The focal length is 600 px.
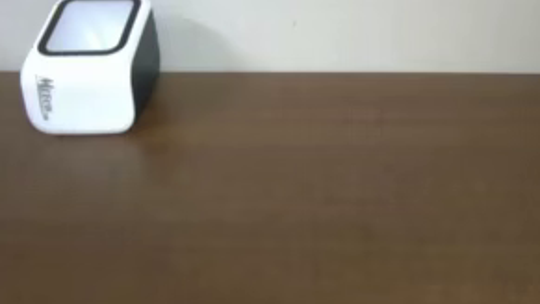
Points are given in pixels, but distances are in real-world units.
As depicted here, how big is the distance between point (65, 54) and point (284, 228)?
0.837 ft

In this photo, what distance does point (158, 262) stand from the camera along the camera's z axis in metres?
0.394

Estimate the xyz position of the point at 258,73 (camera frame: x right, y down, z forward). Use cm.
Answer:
(-0.9, -8.3, 64.8)

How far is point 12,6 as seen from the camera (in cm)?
65.9

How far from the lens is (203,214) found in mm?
433

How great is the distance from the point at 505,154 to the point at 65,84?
0.362 metres

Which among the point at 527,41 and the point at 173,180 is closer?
the point at 173,180

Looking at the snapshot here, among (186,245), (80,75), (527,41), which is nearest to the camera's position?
(186,245)

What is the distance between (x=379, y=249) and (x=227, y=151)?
0.175 m

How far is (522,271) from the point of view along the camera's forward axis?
0.343 meters

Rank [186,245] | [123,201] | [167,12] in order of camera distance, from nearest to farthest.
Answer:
[186,245] < [123,201] < [167,12]

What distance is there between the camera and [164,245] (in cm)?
40.6

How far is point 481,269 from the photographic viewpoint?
13.76 inches

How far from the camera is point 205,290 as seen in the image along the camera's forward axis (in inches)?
14.42

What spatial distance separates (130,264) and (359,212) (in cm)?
14.9

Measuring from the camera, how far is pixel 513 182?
0.426 metres

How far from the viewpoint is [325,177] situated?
45.7 centimetres

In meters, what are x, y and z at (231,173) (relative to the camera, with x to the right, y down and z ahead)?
(-0.028, 0.016, 0.476)

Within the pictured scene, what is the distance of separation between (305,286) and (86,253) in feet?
0.477

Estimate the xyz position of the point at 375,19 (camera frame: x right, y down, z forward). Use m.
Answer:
(0.107, -0.134, 0.596)

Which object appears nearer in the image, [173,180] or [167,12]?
[173,180]

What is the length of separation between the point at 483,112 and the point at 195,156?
0.255 meters

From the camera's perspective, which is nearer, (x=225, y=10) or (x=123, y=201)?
(x=123, y=201)
